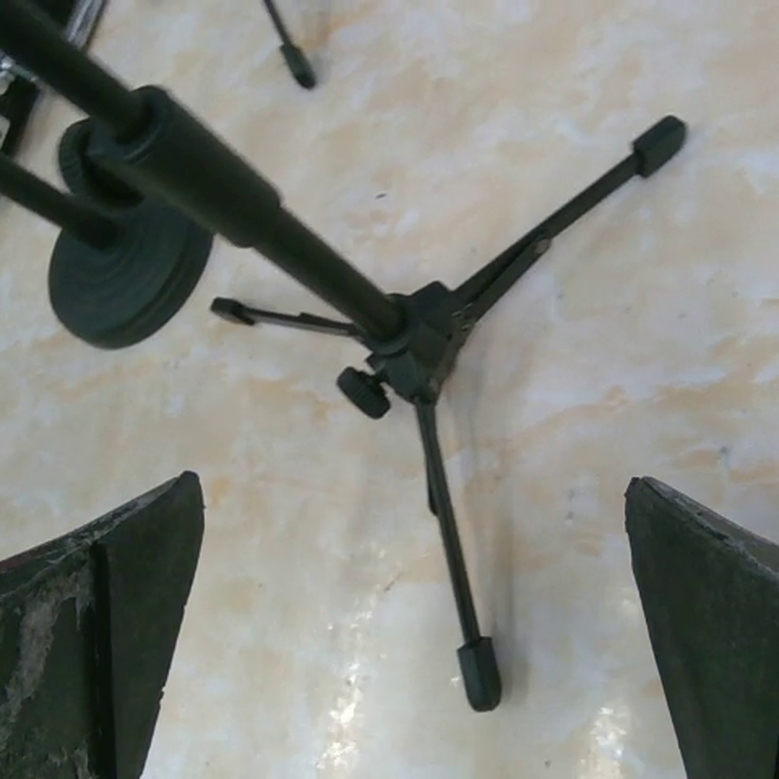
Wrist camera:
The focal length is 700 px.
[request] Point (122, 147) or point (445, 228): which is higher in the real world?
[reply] Point (122, 147)
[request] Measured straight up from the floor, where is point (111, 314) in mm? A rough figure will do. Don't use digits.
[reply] Fifteen millimetres
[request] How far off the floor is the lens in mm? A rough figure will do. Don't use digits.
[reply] Two hundred thirty-seven millimetres
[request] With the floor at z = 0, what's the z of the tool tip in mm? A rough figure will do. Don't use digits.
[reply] One hundred six millimetres
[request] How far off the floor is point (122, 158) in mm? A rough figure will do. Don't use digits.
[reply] One hundred fifty-six millimetres
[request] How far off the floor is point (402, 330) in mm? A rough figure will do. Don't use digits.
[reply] Forty-six millimetres
